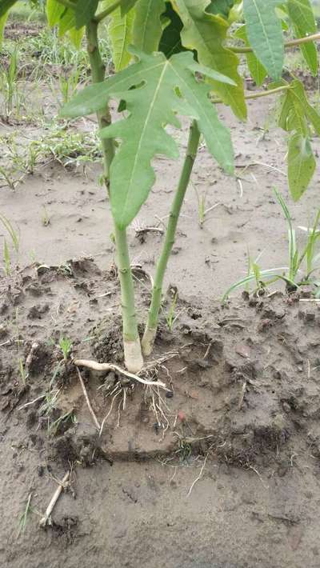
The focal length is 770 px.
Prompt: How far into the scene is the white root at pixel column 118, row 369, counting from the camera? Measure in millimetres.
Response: 957 millimetres

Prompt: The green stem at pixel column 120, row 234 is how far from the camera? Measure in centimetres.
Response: 86.3 centimetres

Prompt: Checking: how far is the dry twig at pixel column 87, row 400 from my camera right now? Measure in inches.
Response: 37.9 inches

